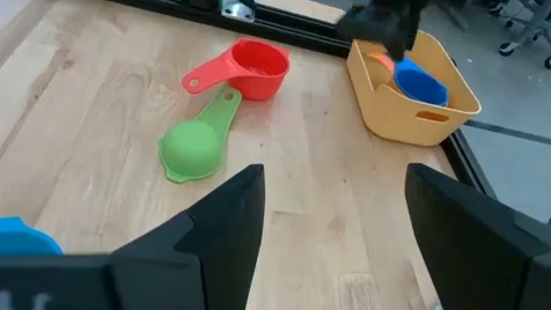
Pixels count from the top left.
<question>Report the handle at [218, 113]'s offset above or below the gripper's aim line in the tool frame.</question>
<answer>0.088 meters down.</answer>
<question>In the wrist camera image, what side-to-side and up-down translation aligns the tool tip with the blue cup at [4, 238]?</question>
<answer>0.195 meters left, 0.098 meters down.</answer>
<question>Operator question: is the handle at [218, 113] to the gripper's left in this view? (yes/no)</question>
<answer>Yes.</answer>
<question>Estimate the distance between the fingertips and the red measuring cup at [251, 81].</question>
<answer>0.335 meters.</answer>
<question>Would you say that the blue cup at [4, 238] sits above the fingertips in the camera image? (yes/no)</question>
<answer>No.</answer>
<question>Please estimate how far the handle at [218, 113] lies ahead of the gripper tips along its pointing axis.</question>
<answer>0.291 meters.</answer>
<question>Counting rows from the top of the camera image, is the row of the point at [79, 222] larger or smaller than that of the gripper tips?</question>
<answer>Larger.</answer>
